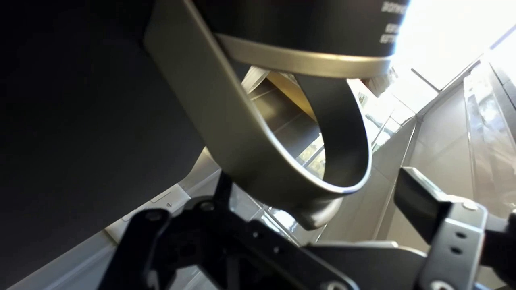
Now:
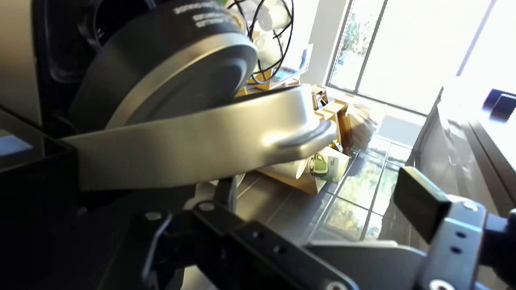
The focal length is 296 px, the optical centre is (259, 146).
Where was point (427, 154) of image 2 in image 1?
[430, 123]
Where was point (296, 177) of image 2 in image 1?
hidden
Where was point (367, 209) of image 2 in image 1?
hidden
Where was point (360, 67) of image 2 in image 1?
hidden
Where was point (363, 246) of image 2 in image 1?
on the gripper
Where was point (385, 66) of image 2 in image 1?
[418, 21]
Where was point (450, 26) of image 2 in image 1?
[503, 0]
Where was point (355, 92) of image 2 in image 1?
hidden
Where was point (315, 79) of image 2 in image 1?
hidden
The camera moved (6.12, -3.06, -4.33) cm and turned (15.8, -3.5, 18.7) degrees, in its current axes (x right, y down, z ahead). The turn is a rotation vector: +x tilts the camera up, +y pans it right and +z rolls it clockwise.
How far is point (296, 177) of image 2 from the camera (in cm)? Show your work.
In image 1: hidden, so can't triangulate
Estimated depth: about 54.9 cm
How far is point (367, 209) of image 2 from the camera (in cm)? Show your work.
In image 1: hidden, so can't triangulate
Estimated depth: about 83.0 cm
